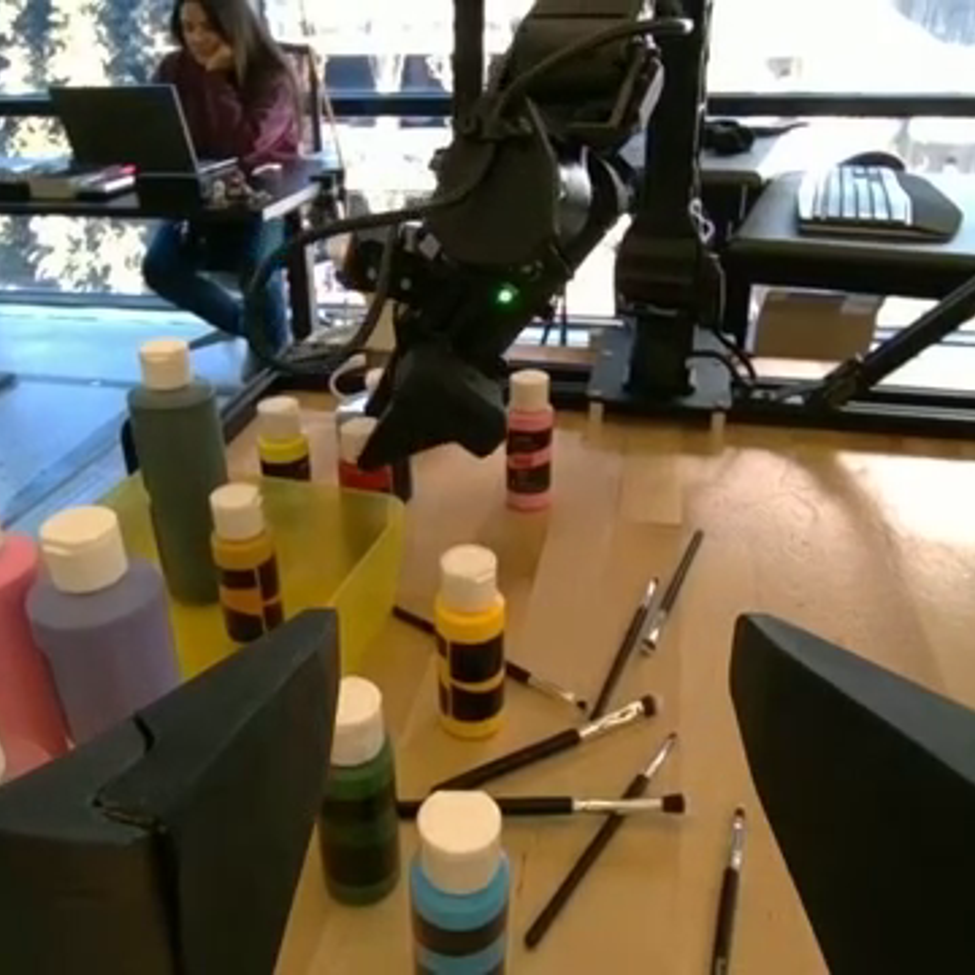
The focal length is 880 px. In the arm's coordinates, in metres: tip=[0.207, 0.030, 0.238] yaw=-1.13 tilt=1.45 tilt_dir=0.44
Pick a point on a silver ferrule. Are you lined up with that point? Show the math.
Silver ferrule: at (626, 716)
Going straight down, the gripper lands: below the image
Error right in the image ≈ 0.082 m
Error up in the image ≈ 0.266 m
Image right, in the arm's axes = (cos(yaw), sin(yaw)) = (cos(-1.13), sin(-1.13)) = (0.427, -0.904)
Image up, in the arm's axes = (-sin(yaw), cos(yaw)) = (0.904, 0.427)
Move = error right × image right + error up × image up = 0.082 × (0.427, -0.904) + 0.266 × (0.904, 0.427) = (0.275, 0.039) m
New position = tip + move = (0.207, 0.030) + (0.275, 0.039) = (0.482, 0.069) m
Length of the move = √(0.275² + 0.039²) = 0.278 m
Lined up (within 0.02 m)? 0.278 ≥ 0.02, so no
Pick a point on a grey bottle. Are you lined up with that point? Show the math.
Grey bottle: at (177, 421)
Going straight down, the gripper lands: below the image
Error right in the image ≈ -0.165 m
Error up in the image ≈ 0.369 m
Image right, in the arm's axes = (cos(yaw), sin(yaw)) = (cos(-1.13), sin(-1.13)) = (0.427, -0.904)
Image up, in the arm's axes = (-sin(yaw), cos(yaw)) = (0.904, 0.427)
Move = error right × image right + error up × image up = -0.165 × (0.427, -0.904) + 0.369 × (0.904, 0.427) = (0.263, 0.307) m
New position = tip + move = (0.207, 0.030) + (0.263, 0.307) = (0.470, 0.337) m
Length of the move = √(0.263² + 0.307²) = 0.404 m
Lined up (within 0.02 m)? 0.404 ≥ 0.02, so no
